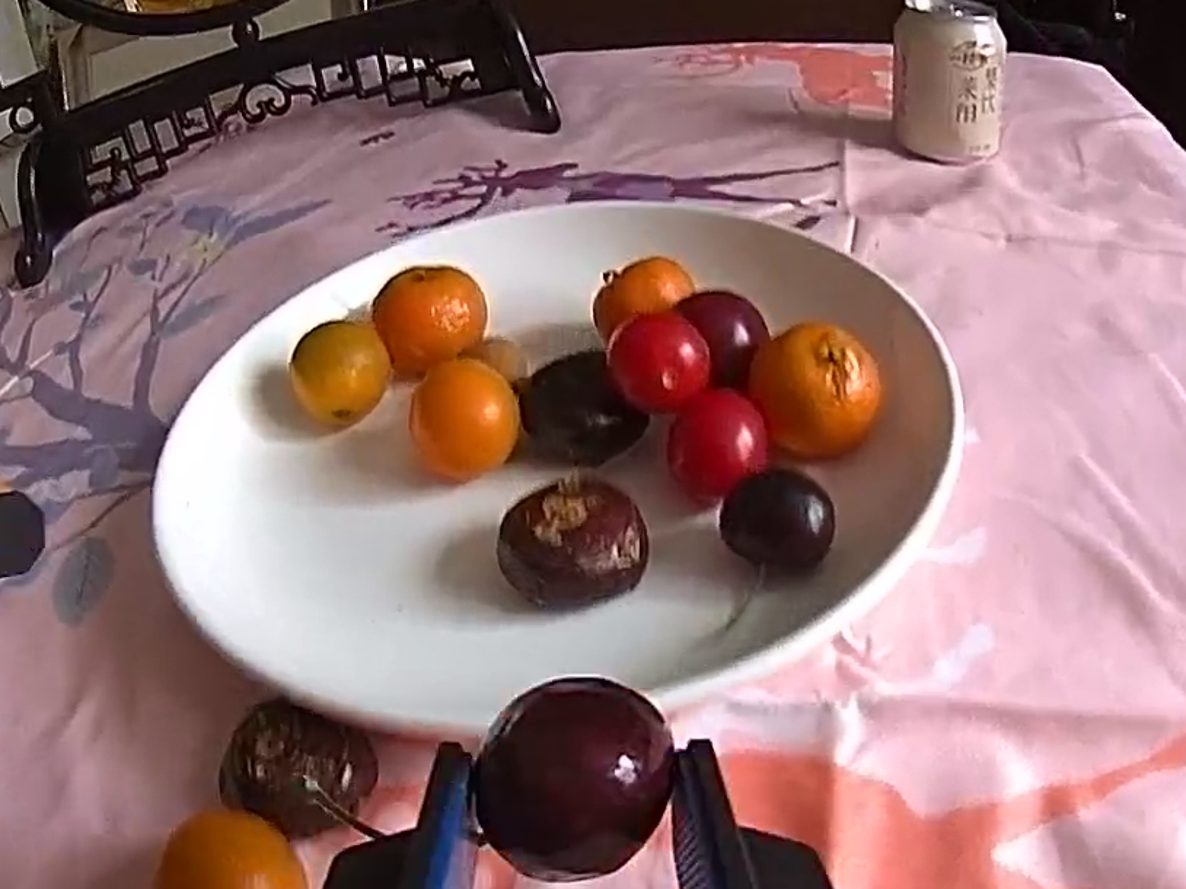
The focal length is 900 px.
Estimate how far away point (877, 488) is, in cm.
24.4
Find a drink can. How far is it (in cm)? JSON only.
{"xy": [944, 42], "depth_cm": 39.7}
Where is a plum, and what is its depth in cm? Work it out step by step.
Position in the image: (573, 778)
Edge pixels: (572, 678), (572, 879)
Span in pixels = 879 − 678 = 201 px
True span ≈ 2.7 cm
Depth = focal length × true span ÷ span in pixels = 900 × 2.7 ÷ 201 = 12.1 cm
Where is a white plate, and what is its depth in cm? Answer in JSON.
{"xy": [346, 574], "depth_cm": 26.5}
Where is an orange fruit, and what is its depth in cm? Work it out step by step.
Position in the image: (815, 384)
Edge pixels: (788, 330), (849, 451)
Span in pixels = √((849 − 788)² + (451 − 330)²) = 136 px
True span ≈ 4.0 cm
Depth = focal length × true span ÷ span in pixels = 900 × 4.0 ÷ 136 = 26.5 cm
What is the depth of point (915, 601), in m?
0.23
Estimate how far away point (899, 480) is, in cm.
23.8
